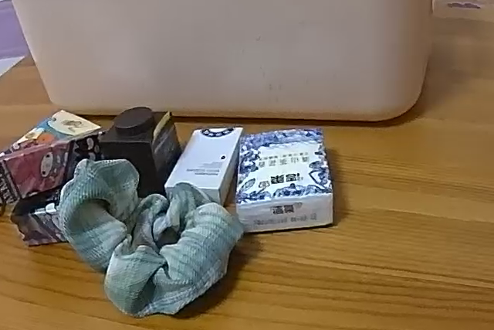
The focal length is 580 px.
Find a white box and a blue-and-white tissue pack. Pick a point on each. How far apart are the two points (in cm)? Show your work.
White box: pixel (210, 157), depth ≈ 32.4 cm
Blue-and-white tissue pack: pixel (282, 167), depth ≈ 29.5 cm
Difference in the image plane ≈ 4.4 cm
Depth difference = 32.4 - 29.5 = 2.9 cm
Distance = √(difference in the image plane² + depth difference²) = √(4.4² + 2.9²) = 5.3 cm
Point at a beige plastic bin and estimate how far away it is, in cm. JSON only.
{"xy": [269, 6], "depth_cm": 30.2}
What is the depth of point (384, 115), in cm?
35.0
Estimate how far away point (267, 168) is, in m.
0.297
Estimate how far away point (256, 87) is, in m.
0.349
